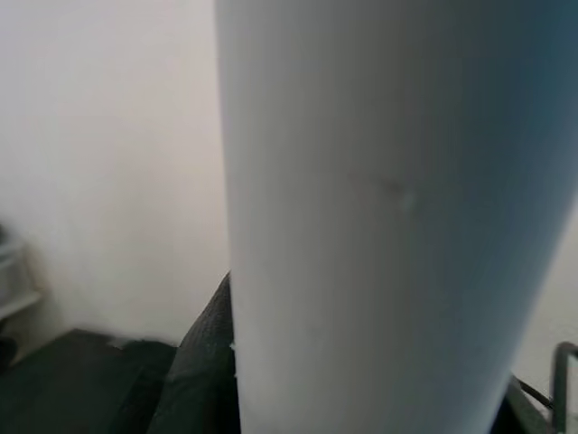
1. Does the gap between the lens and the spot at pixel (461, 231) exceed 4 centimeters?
yes
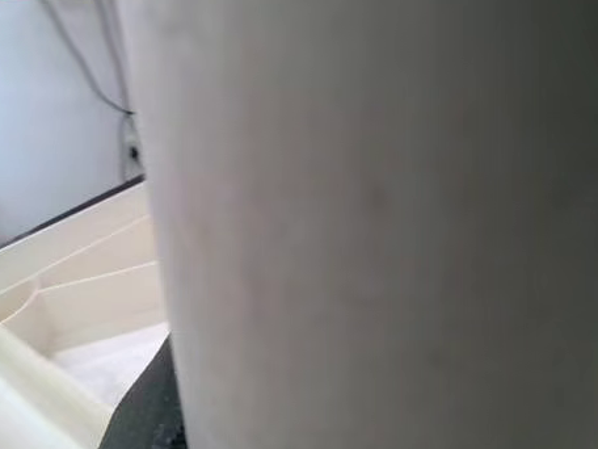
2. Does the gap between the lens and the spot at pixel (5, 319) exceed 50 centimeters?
no
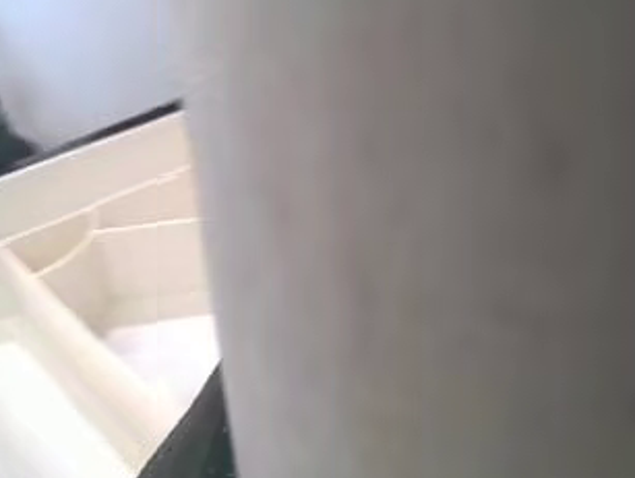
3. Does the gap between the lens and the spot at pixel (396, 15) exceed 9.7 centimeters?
no
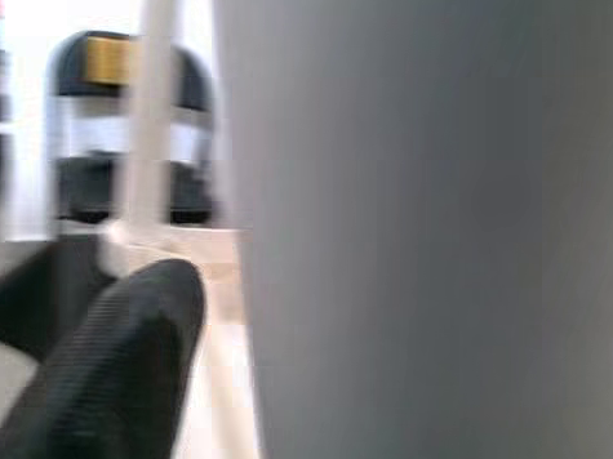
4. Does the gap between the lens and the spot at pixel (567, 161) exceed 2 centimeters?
yes
